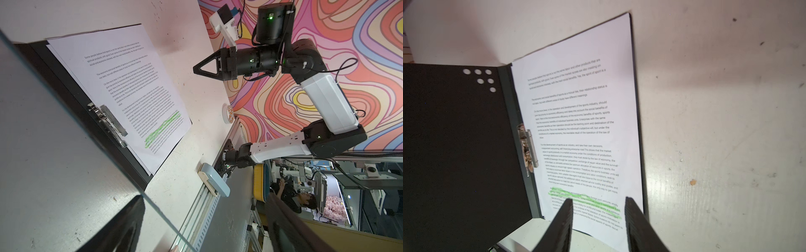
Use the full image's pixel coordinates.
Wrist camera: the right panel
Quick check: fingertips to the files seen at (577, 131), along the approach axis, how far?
13.2 cm
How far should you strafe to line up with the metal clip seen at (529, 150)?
left: 13.3 cm
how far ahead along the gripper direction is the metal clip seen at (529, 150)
17.4 cm
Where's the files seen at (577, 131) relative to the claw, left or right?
left
